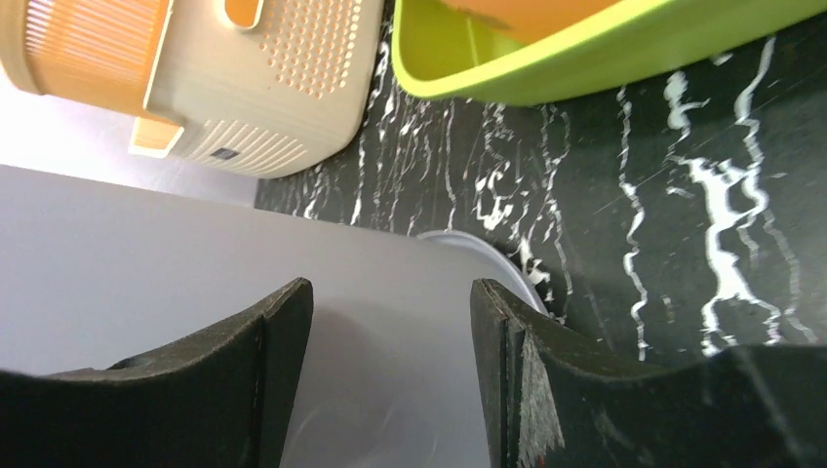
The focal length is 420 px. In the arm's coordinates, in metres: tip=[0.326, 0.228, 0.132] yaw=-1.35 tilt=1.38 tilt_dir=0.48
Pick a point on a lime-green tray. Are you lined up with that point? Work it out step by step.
Lime-green tray: pixel (647, 36)
Going straight down, the gripper lands at: (577, 321)
Offset right in the picture ≈ 0.080 m
Offset up in the picture ≈ 0.091 m
Picture right, in the arm's axes = (cos(yaw), sin(yaw)) = (cos(-1.35), sin(-1.35)) = (0.219, -0.976)
Picture up, in the arm's axes = (-sin(yaw), cos(yaw)) = (0.976, 0.219)
Move = offset right × picture right + offset up × picture up = 0.080 × (0.219, -0.976) + 0.091 × (0.976, 0.219) = (0.106, -0.058) m
New position = tip + move = (0.326, 0.228) + (0.106, -0.058) = (0.432, 0.170) m
Distance to move = √(0.106² + (-0.058)²) = 0.121 m
Lined up (within 0.02 m)? 0.121 ≥ 0.02, so no
